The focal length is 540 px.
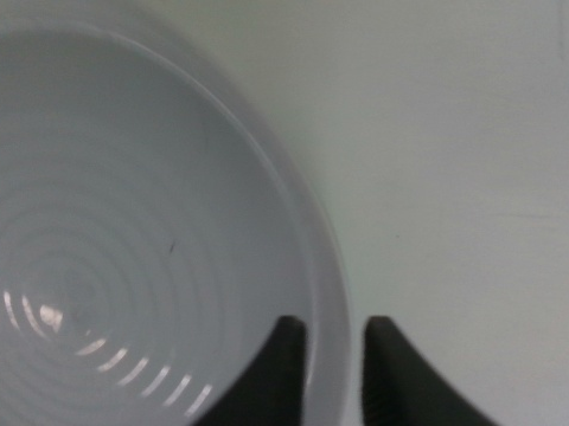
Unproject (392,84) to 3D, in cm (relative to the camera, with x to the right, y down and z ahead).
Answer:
(3.3, -3.9, 16.2)

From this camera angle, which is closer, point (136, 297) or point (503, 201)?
point (503, 201)

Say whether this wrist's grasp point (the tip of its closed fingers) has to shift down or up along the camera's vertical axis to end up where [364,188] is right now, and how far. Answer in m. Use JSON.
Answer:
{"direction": "up", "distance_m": 0.039}

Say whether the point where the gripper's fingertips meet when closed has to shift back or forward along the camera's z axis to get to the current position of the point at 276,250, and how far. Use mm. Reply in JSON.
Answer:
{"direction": "forward", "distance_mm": 62}

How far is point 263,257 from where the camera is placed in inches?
7.15

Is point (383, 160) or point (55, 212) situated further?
point (55, 212)

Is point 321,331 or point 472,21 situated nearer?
point 472,21

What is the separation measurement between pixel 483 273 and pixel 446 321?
1.9 cm

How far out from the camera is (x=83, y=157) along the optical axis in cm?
18.7

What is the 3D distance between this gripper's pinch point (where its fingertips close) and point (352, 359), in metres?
0.07

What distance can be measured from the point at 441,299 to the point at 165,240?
0.309 feet

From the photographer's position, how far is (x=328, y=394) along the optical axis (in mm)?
184

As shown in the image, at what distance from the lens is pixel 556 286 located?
15.5cm

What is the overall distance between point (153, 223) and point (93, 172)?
27mm

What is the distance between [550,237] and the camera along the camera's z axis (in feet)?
0.50

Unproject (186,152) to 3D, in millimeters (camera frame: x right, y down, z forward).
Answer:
(-33, -20, 180)

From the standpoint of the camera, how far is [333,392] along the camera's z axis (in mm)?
184

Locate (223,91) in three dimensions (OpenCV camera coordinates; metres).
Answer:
(-0.020, -0.040, 0.177)

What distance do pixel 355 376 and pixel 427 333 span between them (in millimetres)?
29

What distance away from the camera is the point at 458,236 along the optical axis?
6.51 inches

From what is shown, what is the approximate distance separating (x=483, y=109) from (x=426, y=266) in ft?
0.17

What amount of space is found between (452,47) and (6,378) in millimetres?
186

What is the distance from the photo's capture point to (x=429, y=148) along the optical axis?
163 millimetres

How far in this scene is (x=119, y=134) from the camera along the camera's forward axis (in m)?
0.18

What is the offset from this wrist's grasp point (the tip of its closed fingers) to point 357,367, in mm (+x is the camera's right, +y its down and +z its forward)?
(13, 21, 62)
